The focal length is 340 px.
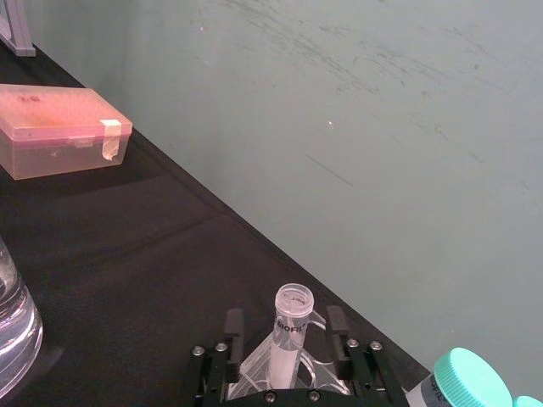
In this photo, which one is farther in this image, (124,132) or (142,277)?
(124,132)

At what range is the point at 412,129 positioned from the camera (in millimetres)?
608

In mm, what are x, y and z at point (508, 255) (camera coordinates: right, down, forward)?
(419, 91, 582)

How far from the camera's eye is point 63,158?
32.3 centimetres

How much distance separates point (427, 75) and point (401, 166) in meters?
0.164

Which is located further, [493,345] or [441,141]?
[493,345]

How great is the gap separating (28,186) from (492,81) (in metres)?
0.644

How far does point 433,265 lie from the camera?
25.85 inches

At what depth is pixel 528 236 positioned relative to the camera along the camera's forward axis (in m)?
0.558

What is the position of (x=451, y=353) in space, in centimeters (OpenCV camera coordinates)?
(9.5, 7.8, 17.3)

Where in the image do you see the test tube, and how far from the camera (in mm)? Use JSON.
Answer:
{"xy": [293, 324], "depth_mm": 164}

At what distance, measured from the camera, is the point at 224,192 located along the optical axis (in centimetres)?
88.7

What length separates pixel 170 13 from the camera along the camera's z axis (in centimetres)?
81.4

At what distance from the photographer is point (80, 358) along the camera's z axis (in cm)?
21.6

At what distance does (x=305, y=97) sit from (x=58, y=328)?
60.5 cm

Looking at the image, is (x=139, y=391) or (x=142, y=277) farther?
(x=142, y=277)

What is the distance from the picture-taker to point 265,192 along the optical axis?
817mm

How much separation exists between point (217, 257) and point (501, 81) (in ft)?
1.703
